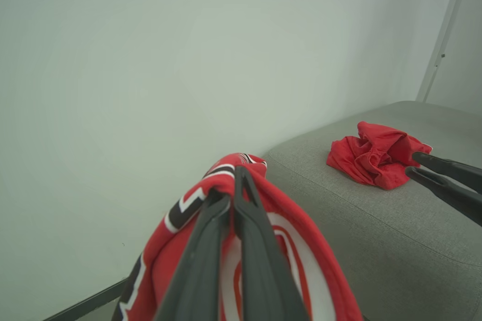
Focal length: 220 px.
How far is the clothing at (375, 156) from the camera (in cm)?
44.7
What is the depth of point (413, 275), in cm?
37.8
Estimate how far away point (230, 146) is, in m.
0.630
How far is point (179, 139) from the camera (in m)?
0.523
